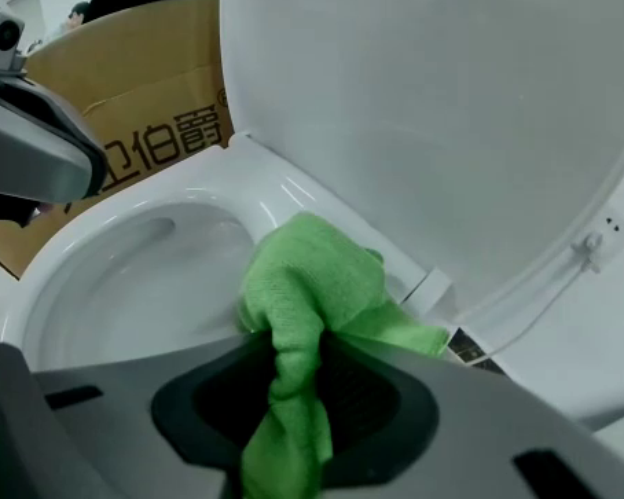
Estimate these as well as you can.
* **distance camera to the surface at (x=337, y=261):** 112 millimetres
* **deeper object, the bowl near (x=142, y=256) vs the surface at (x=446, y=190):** the bowl near (x=142, y=256)
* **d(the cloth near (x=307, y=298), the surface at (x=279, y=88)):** 187 millimetres
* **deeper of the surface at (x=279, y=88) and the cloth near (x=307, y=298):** the surface at (x=279, y=88)
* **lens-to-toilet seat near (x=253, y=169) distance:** 215 millimetres
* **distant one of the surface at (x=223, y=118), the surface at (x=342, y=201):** the surface at (x=223, y=118)
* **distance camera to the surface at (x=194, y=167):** 241 millimetres
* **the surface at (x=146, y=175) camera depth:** 303 millimetres
